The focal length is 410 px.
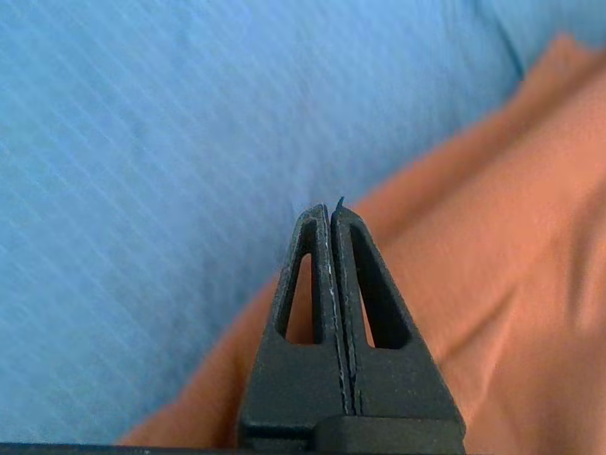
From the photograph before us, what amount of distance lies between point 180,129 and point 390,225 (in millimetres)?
85

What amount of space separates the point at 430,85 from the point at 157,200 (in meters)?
0.13

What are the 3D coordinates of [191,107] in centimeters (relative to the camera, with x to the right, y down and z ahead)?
(-4.1, -4.4, 14.8)

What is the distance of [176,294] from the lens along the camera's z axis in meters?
0.14

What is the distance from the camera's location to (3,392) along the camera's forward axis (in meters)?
0.12

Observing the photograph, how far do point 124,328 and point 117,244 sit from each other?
0.03 meters

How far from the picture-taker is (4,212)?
125mm

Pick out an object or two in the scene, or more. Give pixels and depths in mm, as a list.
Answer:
- sheet (78, 158): 134 mm

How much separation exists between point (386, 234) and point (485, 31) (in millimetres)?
117

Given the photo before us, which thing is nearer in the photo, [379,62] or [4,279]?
[4,279]

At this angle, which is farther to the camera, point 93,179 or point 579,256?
point 579,256

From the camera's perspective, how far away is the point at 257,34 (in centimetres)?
16.0

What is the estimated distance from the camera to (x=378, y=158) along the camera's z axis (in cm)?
17.0

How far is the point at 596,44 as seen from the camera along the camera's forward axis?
0.22 metres

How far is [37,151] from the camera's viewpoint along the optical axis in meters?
0.13

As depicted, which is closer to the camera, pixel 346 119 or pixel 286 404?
pixel 286 404

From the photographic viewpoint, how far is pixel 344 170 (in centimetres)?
16.4

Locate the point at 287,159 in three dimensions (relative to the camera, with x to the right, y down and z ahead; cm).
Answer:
(-0.7, -2.6, 15.7)
